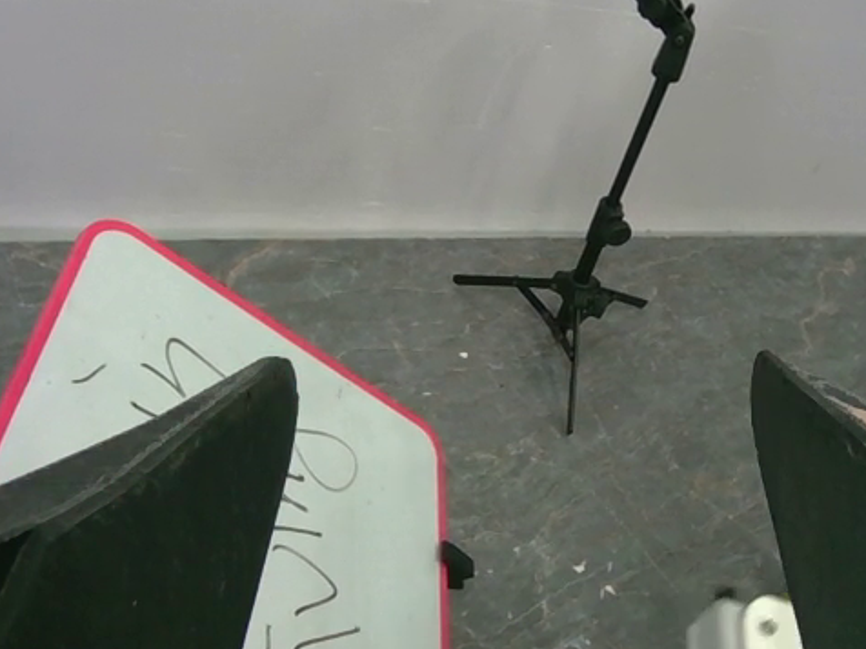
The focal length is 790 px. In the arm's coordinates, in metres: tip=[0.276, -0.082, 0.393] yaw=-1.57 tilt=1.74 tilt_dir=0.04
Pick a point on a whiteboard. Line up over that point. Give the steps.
Whiteboard: pixel (146, 331)
Where the gripper would land: below the picture
Offset right in the picture ~ -0.146 m
Offset up in the picture ~ 0.180 m
Picture right, in the arm's axes = (cos(yaw), sin(yaw)) = (cos(-1.57), sin(-1.57)) = (0.001, -1.000)
Picture up, in the arm's axes = (-sin(yaw), cos(yaw)) = (1.000, 0.001)
Move = offset right * picture right + offset up * picture up = -0.146 * (0.001, -1.000) + 0.180 * (1.000, 0.001) = (0.180, 0.146) m
New position = tip + move = (0.276, -0.082) + (0.180, 0.146) = (0.456, 0.064) m
Length of the move = sqrt(0.180**2 + 0.146**2) = 0.232 m
Lined up before the move (within 0.02 m)? 0.232 >= 0.02, so no
